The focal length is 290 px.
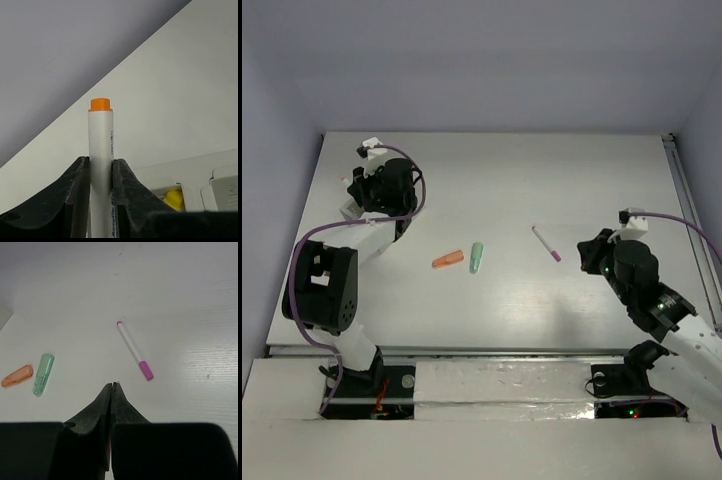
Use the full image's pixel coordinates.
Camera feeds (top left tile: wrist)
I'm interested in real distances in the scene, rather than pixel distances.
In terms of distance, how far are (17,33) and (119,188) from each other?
0.259 metres

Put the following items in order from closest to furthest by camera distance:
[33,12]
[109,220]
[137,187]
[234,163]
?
[137,187], [109,220], [234,163], [33,12]

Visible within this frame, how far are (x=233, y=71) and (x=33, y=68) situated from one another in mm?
236

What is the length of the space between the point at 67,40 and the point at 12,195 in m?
0.201

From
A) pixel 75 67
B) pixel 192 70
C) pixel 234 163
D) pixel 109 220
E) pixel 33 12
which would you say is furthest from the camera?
pixel 75 67

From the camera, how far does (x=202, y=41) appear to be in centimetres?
37.2

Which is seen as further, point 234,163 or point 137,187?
point 234,163

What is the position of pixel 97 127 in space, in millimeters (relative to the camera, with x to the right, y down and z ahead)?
(-10, 4, 140)

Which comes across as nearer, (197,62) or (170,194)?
(170,194)

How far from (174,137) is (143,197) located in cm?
23.3

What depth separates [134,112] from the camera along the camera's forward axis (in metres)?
0.350

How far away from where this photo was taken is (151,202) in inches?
3.36

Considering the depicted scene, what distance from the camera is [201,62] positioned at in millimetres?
357

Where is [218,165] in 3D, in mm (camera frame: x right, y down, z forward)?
(58, 27, 164)

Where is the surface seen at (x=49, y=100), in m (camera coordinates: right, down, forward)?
(-0.093, -0.024, 0.382)

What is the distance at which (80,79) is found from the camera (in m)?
0.396

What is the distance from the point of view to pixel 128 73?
0.381m

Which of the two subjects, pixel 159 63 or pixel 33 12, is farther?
pixel 159 63

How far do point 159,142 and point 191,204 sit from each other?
0.161 m

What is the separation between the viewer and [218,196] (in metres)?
0.183

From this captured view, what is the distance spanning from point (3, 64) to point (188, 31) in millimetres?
239

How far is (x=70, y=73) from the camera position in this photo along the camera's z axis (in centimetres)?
37.8

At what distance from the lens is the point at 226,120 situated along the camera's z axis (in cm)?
30.8
